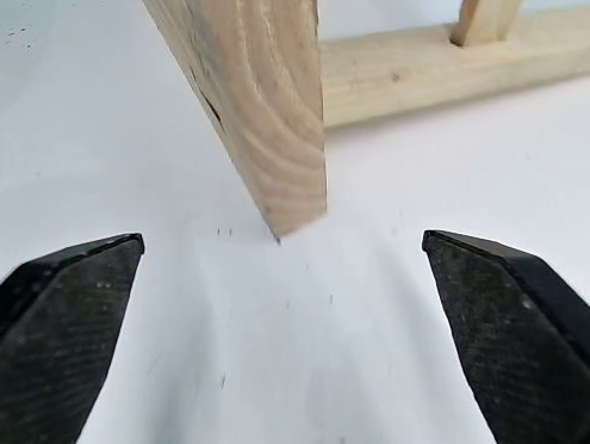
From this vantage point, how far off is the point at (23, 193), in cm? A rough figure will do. 16 cm
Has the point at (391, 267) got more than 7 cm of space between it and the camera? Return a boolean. true
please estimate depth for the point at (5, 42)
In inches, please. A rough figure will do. 9 in
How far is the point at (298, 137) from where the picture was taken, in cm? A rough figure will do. 12 cm
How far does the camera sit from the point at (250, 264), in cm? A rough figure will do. 15 cm
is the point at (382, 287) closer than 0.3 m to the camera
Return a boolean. true
